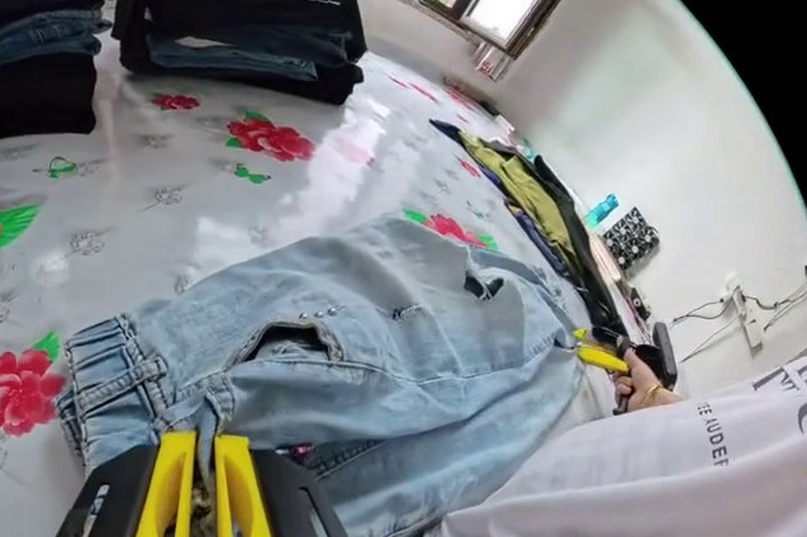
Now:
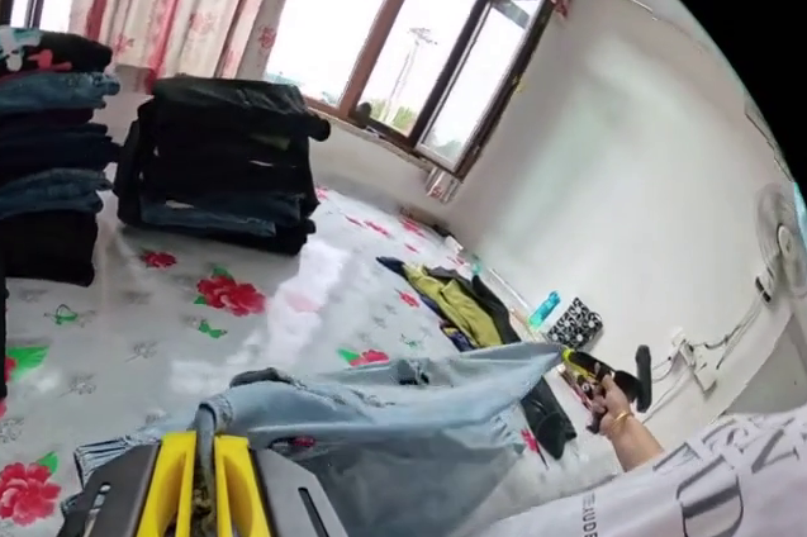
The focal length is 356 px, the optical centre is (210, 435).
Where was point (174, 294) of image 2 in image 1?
[199, 136]
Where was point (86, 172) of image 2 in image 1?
[77, 13]
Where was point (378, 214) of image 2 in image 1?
[421, 80]
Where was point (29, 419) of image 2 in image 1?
[20, 294]
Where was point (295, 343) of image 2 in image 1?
[348, 195]
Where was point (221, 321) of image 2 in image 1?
[260, 165]
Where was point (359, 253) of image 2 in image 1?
[409, 113]
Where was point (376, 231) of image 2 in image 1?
[424, 95]
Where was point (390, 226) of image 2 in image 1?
[437, 93]
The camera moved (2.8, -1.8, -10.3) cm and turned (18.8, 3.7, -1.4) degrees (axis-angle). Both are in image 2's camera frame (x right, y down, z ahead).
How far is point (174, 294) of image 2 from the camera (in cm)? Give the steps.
Match in image 1: (199, 136)
Lens distortion: too large to triangulate
Estimated depth ≈ 63.2 cm
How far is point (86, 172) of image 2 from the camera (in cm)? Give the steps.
Match in image 1: (77, 13)
Lens distortion: too large to triangulate
Estimated depth ≈ 55.1 cm
